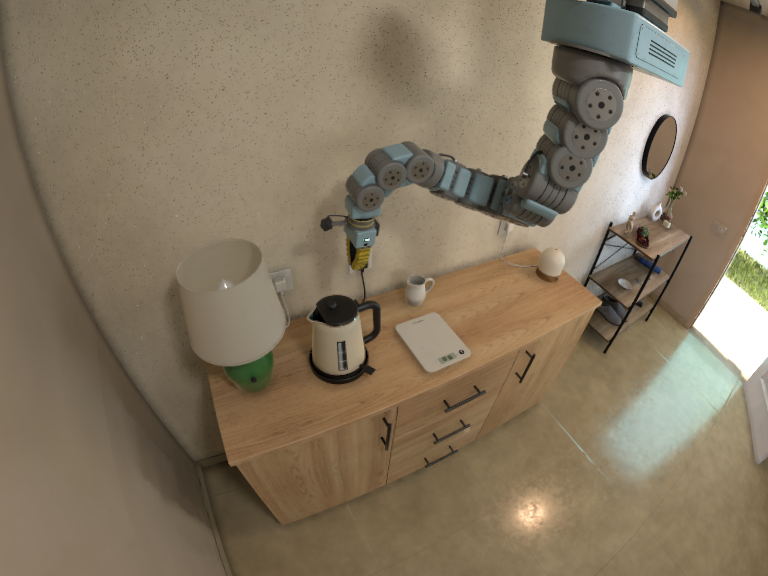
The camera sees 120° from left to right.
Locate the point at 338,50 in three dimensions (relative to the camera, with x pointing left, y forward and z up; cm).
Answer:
(11.2, 77.3, 58.6)

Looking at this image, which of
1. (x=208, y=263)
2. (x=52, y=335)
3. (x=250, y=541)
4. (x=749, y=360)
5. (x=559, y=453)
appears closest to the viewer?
(x=52, y=335)

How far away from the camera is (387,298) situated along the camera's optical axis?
1.336 meters

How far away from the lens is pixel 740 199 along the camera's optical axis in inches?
67.96

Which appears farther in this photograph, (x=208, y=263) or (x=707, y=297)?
(x=707, y=297)

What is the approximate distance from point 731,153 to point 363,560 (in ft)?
11.116

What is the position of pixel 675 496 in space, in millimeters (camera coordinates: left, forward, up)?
(-1624, 1356, -1161)

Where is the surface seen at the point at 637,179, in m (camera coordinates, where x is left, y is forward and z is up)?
(-1.588, 1.855, 0.679)

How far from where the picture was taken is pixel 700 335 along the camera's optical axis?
233.7 centimetres

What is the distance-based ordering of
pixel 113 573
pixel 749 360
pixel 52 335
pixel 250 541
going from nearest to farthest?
1. pixel 113 573
2. pixel 52 335
3. pixel 250 541
4. pixel 749 360

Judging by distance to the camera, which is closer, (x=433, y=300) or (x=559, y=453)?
(x=433, y=300)

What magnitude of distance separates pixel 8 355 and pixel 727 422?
3444 mm

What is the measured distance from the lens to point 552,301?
1.366 meters

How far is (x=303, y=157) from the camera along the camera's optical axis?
0.915 m

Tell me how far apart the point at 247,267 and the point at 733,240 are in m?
3.145

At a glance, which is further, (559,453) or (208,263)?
(559,453)

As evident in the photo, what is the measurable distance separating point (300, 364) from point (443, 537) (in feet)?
3.389

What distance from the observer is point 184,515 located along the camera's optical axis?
1.004 m

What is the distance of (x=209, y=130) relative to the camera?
75.1cm

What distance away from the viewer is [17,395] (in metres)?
0.389

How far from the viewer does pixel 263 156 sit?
33.87 inches

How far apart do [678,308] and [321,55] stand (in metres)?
3.255

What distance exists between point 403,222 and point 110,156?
904 mm
